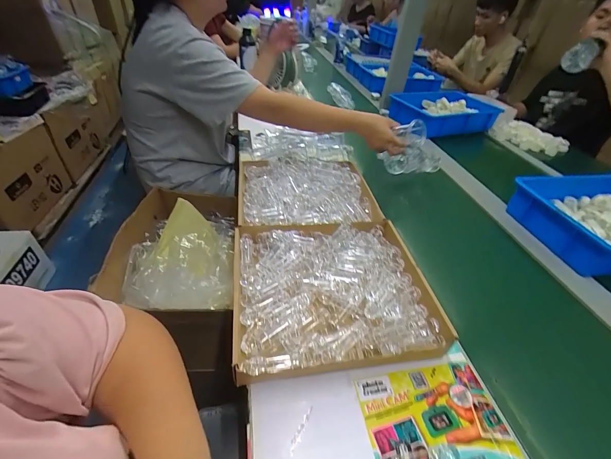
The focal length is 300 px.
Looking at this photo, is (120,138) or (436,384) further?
(120,138)

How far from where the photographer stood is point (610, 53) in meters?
1.13

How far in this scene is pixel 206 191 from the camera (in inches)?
38.31

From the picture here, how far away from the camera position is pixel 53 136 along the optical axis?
5.693ft

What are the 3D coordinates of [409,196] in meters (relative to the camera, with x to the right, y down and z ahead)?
(0.312, -0.100, 0.886)

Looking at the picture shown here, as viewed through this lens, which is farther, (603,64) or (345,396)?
(603,64)

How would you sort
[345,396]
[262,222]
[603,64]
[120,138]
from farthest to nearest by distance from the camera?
[120,138], [603,64], [262,222], [345,396]

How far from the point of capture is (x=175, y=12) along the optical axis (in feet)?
2.62

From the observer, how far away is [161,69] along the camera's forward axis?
0.78m

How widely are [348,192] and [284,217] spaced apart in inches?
8.09

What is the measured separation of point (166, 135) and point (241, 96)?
300mm

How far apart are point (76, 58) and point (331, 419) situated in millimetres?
2837

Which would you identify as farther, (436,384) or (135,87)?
(135,87)

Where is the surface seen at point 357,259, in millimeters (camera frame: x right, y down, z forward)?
(93, 54, 530)

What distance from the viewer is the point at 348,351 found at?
424 mm

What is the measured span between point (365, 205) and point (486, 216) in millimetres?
313

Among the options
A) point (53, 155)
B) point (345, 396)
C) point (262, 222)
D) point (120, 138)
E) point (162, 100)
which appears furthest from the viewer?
point (120, 138)

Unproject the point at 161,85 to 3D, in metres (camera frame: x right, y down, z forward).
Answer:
(-0.388, -0.388, 0.797)

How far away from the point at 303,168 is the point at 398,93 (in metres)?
0.93

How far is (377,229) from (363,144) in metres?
0.37

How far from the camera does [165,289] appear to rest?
71.4 cm

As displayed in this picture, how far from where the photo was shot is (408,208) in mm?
906

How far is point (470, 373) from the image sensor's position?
43.8 centimetres
